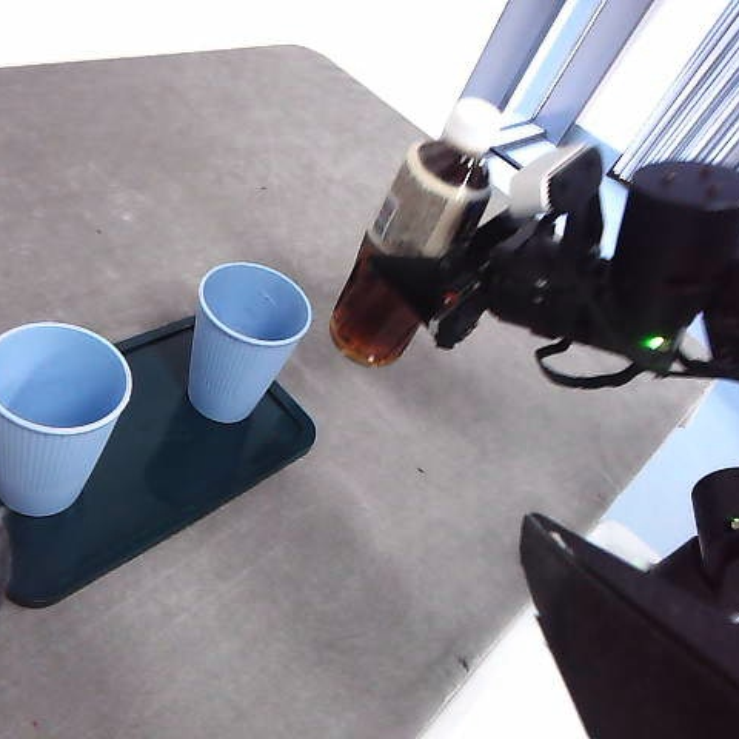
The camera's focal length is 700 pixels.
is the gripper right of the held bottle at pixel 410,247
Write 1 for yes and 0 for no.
0
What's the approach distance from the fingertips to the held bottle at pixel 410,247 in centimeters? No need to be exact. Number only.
42
